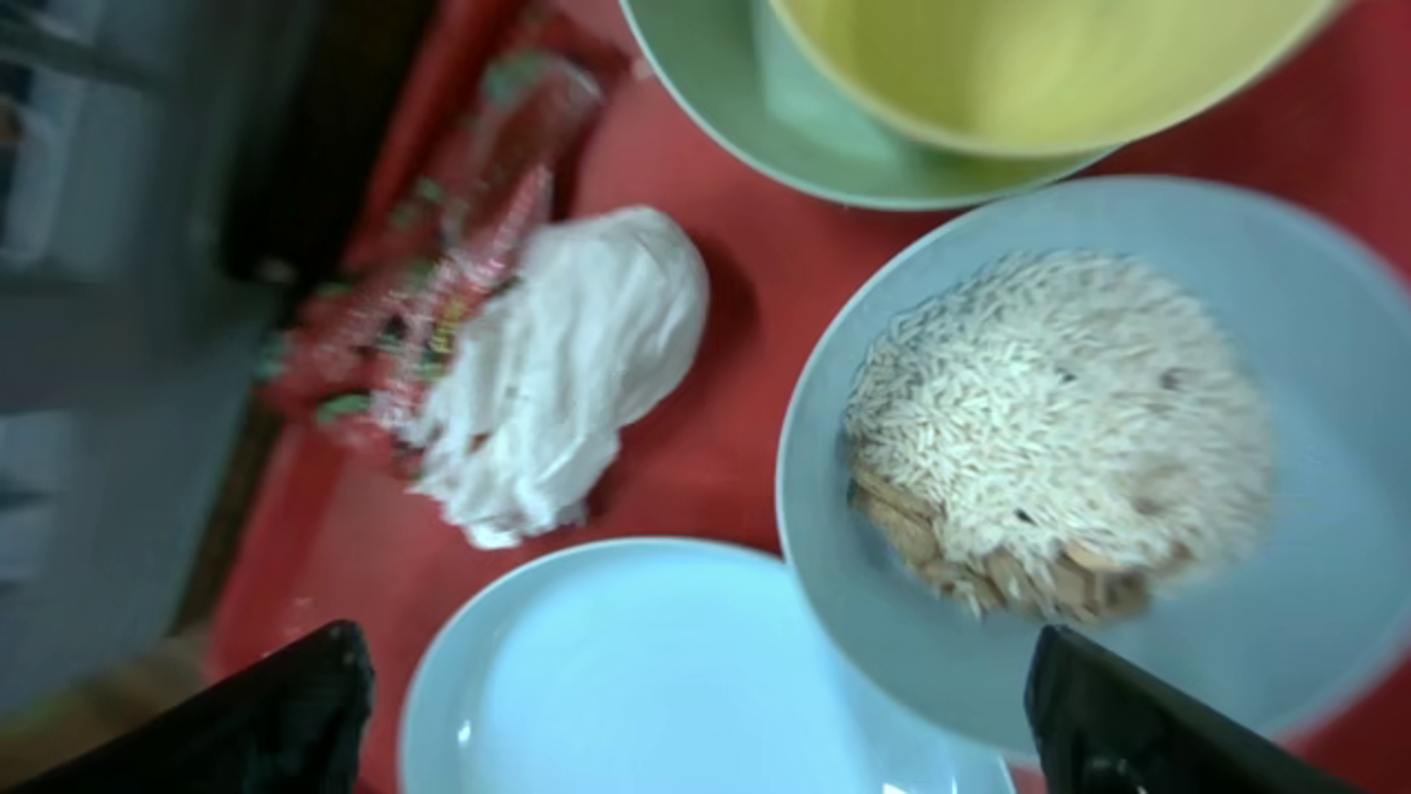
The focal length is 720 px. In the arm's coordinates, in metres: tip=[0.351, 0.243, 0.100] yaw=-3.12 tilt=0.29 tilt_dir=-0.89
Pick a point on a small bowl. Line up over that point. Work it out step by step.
Small bowl: at (1301, 596)
Spot straight below the gripper: (770, 445)
Gap right in the image ≈ 0.115 m
Gap up in the image ≈ -0.016 m
Image right, in the arm's axes = (cos(yaw), sin(yaw)) = (cos(-3.12), sin(-3.12)) = (-1.000, -0.022)
Image up, in the arm's axes = (-sin(yaw), cos(yaw)) = (0.022, -1.000)
Move = gap right × image right + gap up × image up = 0.115 × (-1.000, -0.022) + (-0.016) × (0.022, -1.000) = (-0.115, 0.013) m
Goal = tip + move = (0.351, 0.243) + (-0.115, 0.013) = (0.236, 0.256) m
Length of the move = √((-0.115)² + 0.013²) = 0.116 m
Lined up already (within 0.02 m)? 0.116 ≥ 0.02, so no
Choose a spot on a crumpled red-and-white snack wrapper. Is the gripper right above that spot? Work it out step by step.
Crumpled red-and-white snack wrapper: at (422, 290)
Spot straight below the gripper: (770, 445)
Gap right in the image ≈ -0.095 m
Gap up in the image ≈ 0.042 m
Image right, in the arm's axes = (cos(yaw), sin(yaw)) = (cos(-3.12), sin(-3.12)) = (-1.000, -0.022)
Image up, in the arm's axes = (-sin(yaw), cos(yaw)) = (0.022, -1.000)
Move = gap right × image right + gap up × image up = -0.095 × (-1.000, -0.022) + 0.042 × (0.022, -1.000) = (0.096, -0.040) m
Goal = tip + move = (0.351, 0.243) + (0.096, -0.040) = (0.447, 0.203) m
Length of the move = √(0.096² + (-0.040)²) = 0.104 m
Lined up (within 0.02 m)? 0.104 ≥ 0.02, so no
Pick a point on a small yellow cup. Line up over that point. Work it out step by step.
Small yellow cup: at (1037, 69)
Spot straight below the gripper: (770, 445)
Gap right in the image ≈ 0.058 m
Gap up in the image ≈ 0.094 m
Image right, in the arm's axes = (cos(yaw), sin(yaw)) = (cos(-3.12), sin(-3.12)) = (-1.000, -0.022)
Image up, in the arm's axes = (-sin(yaw), cos(yaw)) = (0.022, -1.000)
Move = gap right × image right + gap up × image up = 0.058 × (-1.000, -0.022) + 0.094 × (0.022, -1.000) = (-0.056, -0.095) m
Goal = tip + move = (0.351, 0.243) + (-0.056, -0.095) = (0.295, 0.148) m
Length of the move = √((-0.056)² + (-0.095)²) = 0.110 m
Lined up already (within 0.02 m)? 0.110 ≥ 0.02, so no
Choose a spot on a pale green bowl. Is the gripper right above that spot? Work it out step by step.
Pale green bowl: at (728, 120)
Spot straight below the gripper: (770, 445)
Gap right in the image ≈ -0.007 m
Gap up in the image ≈ 0.079 m
Image right, in the arm's axes = (cos(yaw), sin(yaw)) = (cos(-3.12), sin(-3.12)) = (-1.000, -0.022)
Image up, in the arm's axes = (-sin(yaw), cos(yaw)) = (0.022, -1.000)
Move = gap right × image right + gap up × image up = -0.007 × (-1.000, -0.022) + 0.079 × (0.022, -1.000) = (0.009, -0.079) m
Goal = tip + move = (0.351, 0.243) + (0.009, -0.079) = (0.360, 0.164) m
Length of the move = √(0.009² + (-0.079)²) = 0.080 m
Lined up (within 0.02 m)? 0.080 ≥ 0.02, so no
